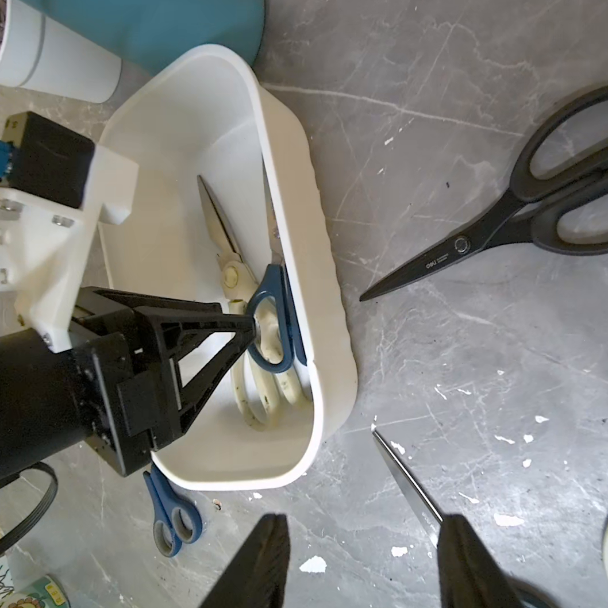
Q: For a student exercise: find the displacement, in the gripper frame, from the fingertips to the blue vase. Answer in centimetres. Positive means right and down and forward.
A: -11.8, -13.2, 20.1
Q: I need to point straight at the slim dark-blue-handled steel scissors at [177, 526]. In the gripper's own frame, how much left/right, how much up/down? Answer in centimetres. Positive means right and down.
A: -16.5, 24.0
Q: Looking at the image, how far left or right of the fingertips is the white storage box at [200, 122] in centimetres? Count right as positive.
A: -11.3
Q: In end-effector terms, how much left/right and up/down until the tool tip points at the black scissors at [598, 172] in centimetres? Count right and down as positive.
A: 12.1, -6.0
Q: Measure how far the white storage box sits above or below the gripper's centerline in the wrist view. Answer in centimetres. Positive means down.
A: -7.8
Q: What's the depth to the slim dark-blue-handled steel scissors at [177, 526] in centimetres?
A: 36.2
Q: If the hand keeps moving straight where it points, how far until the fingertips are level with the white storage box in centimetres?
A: 24.6
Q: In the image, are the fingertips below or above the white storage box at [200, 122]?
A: below
